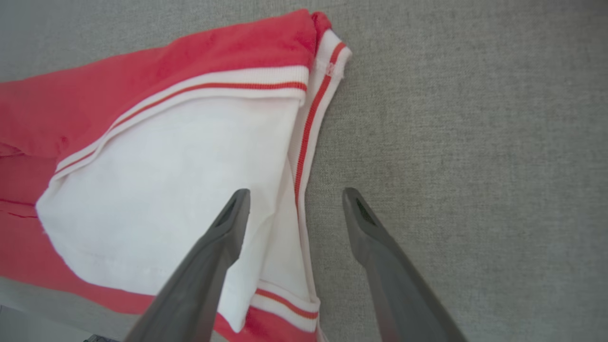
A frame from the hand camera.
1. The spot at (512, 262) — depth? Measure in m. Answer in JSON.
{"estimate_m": 0.101}
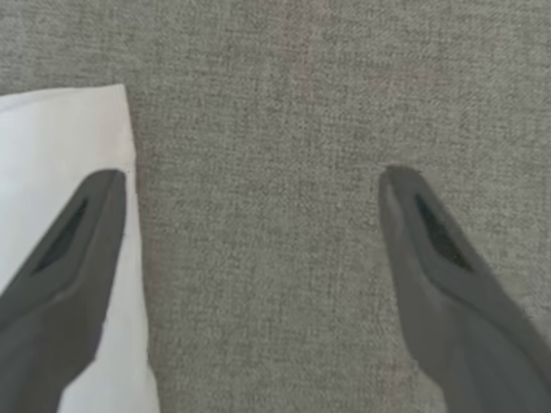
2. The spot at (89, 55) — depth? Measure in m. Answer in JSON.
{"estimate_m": 0.141}
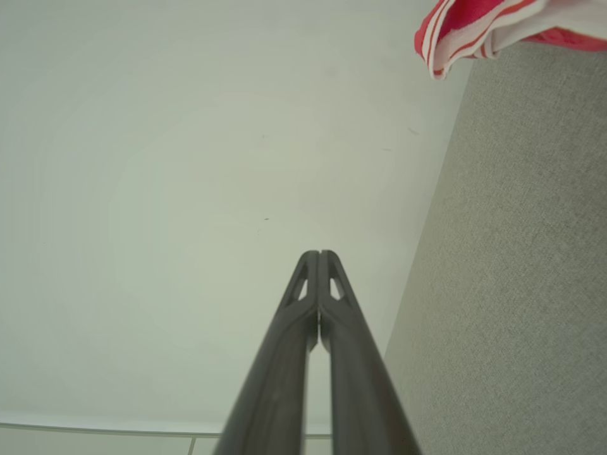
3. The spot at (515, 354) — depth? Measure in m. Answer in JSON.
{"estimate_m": 0.195}
